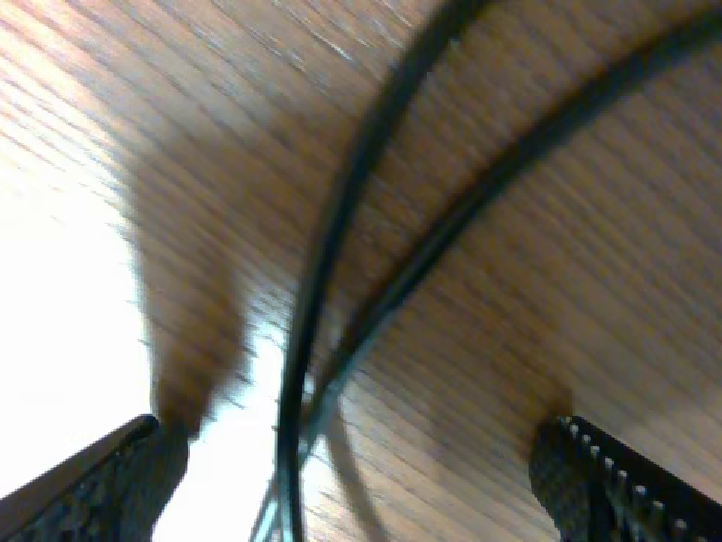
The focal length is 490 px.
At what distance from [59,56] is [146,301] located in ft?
0.131

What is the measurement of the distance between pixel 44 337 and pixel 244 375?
3.7cm

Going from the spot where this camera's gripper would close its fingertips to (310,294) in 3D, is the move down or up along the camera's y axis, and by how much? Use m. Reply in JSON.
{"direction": "up", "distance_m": 0.030}

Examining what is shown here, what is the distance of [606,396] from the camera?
0.089m

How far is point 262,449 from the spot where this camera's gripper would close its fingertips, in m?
0.018

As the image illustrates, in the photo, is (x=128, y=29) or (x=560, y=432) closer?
(x=128, y=29)

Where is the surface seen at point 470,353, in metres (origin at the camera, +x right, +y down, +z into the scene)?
(0.019, 0.015, 0.087)

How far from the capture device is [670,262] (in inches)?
3.15

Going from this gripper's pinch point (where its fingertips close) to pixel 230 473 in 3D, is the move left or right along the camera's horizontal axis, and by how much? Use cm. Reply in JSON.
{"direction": "left", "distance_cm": 2.5}

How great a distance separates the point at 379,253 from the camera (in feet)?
0.264

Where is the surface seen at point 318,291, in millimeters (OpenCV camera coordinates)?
(-7, 3, 83)

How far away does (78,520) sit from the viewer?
0.221 ft

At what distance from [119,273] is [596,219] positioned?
0.260ft

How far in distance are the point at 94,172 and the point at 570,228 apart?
76 millimetres

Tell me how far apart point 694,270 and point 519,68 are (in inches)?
1.76

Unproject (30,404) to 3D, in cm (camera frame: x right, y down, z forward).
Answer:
(-6.4, 2.6, 9.3)

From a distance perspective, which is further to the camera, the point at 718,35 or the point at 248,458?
the point at 248,458

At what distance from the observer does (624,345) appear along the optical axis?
8.6 centimetres

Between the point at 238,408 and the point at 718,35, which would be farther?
the point at 238,408

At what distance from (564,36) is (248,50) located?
45 mm

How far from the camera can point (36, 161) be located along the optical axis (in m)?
0.076

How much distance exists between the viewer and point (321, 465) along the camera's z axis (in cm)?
9.7

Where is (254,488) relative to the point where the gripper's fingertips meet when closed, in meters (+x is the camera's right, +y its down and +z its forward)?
(-0.020, 0.011, 0.005)

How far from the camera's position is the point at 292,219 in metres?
0.079

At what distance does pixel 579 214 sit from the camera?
7.7 centimetres
